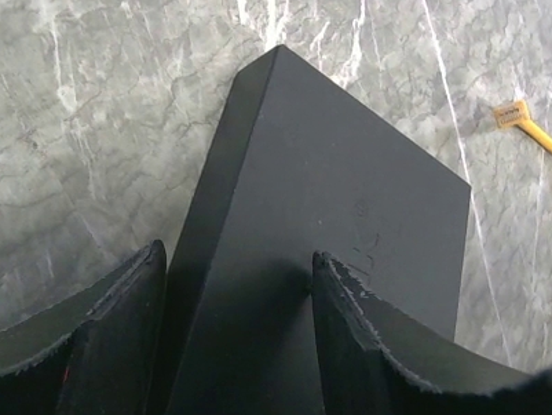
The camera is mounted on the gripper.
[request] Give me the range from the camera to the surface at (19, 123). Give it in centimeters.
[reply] 14 cm
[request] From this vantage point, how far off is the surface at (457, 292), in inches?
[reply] 8 in
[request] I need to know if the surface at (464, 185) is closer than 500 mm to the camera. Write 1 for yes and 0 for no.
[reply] 1
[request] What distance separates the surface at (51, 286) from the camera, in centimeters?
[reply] 14 cm
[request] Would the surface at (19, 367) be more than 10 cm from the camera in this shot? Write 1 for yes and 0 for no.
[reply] 0
